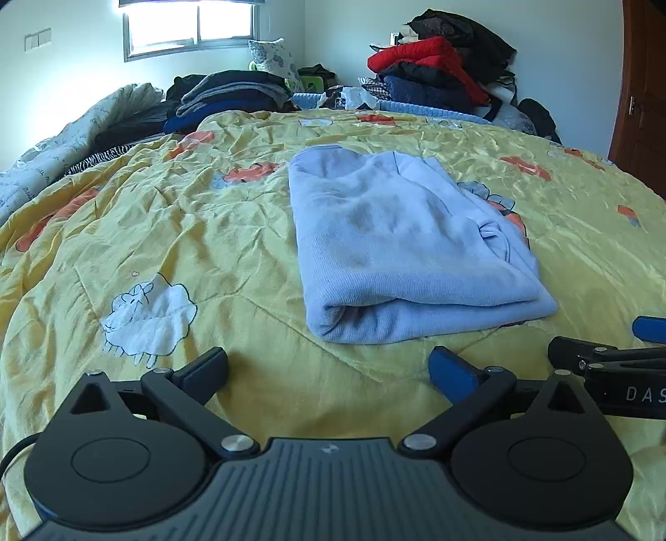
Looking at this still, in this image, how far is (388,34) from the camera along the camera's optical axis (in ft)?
6.050

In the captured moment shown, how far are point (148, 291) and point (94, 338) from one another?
0.048 m

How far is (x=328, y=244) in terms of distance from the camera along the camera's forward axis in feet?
0.569

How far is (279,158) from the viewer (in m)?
0.378

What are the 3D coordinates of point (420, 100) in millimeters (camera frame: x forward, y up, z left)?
(1347, 887, -451)

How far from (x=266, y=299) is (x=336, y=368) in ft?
0.199

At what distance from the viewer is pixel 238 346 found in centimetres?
15.1

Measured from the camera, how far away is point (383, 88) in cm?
144.1

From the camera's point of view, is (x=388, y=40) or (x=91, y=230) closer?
(x=91, y=230)

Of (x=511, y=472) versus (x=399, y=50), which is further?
(x=399, y=50)

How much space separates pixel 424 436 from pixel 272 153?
402 millimetres

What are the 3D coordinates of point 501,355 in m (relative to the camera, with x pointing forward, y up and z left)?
(0.146, -0.042, -0.092)

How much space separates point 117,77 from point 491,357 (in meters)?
2.125

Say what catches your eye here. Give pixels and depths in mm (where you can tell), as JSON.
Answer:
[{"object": "rumpled quilt", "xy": [63, 137]}, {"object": "wooden door", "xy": [643, 83]}, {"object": "light blue garment", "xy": [400, 246], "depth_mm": 183}, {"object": "yellow bedspread", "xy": [167, 233], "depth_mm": 228}]

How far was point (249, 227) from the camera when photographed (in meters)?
0.239

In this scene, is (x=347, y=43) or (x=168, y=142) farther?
(x=347, y=43)

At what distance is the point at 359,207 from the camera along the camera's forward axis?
21.8cm

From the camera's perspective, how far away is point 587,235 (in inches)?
9.91
